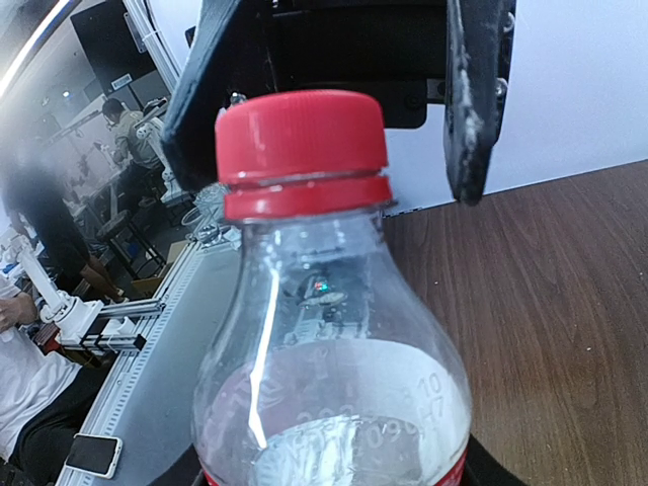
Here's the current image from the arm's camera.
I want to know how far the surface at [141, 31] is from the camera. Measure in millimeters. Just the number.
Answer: 531
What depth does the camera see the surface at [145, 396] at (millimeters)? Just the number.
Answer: 528
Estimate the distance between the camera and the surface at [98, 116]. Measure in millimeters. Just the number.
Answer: 2879
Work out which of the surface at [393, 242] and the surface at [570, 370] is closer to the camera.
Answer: surface at [570, 370]
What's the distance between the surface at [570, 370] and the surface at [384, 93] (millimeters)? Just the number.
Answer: 376
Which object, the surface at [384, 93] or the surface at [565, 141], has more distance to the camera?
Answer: surface at [565, 141]
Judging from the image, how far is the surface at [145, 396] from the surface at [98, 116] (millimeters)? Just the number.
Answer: 3511
